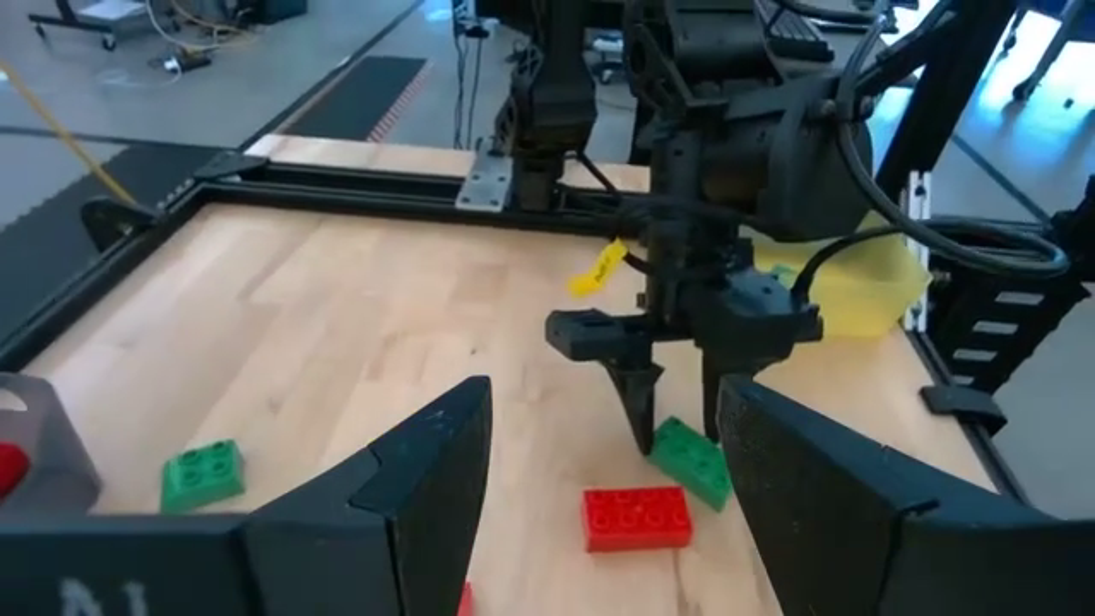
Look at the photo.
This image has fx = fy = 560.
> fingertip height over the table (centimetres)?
Approx. 24.3 cm
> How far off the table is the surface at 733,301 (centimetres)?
Approx. 14.3 cm
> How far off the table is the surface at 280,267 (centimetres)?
Approx. 0.0 cm
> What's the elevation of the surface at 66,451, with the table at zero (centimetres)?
Approx. 4.4 cm
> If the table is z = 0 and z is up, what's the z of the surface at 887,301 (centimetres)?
Approx. 4.1 cm
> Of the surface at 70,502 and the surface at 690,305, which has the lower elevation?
The surface at 70,502
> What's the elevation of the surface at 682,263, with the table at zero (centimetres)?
Approx. 14.6 cm
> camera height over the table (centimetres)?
Approx. 32.9 cm
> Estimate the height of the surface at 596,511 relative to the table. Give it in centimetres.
Approx. 1.9 cm
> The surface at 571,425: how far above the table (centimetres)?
Approx. 0.0 cm
